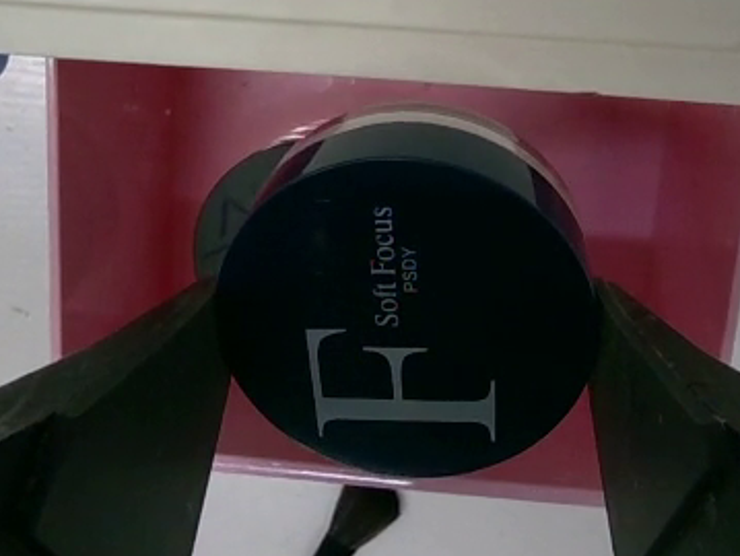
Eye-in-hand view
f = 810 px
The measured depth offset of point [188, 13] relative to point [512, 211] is 3.7 centimetres.
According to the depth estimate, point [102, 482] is 9.5 centimetres from the camera.
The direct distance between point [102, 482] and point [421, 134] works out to 6.7 centimetres.
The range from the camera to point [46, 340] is 35.5 centimetres.
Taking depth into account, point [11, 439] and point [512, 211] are 7.2 centimetres apart.
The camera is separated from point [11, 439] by 7.9 centimetres.
